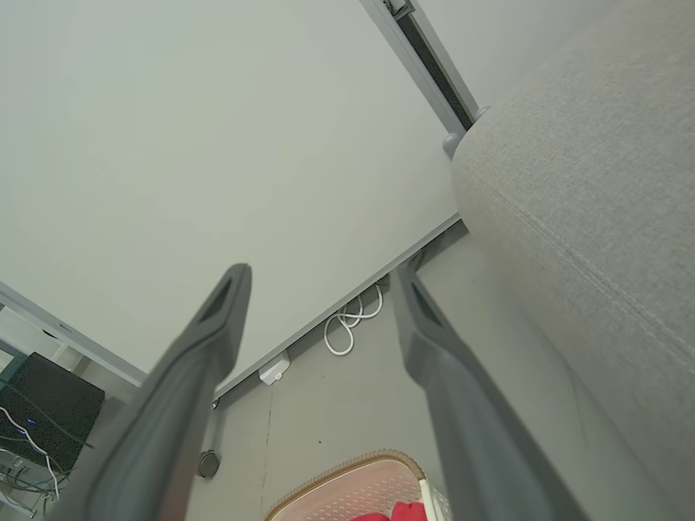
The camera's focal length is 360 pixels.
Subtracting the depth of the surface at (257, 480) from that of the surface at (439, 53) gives -11.7 cm.
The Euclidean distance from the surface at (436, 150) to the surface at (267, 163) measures 35.2 cm.
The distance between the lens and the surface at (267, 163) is 70.2 cm.
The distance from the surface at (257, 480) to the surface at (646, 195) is 85.9 cm.
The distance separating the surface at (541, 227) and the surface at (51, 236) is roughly 89.5 cm.
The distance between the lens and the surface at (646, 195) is 22.4 cm.
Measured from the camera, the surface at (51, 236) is 70.5 cm away.
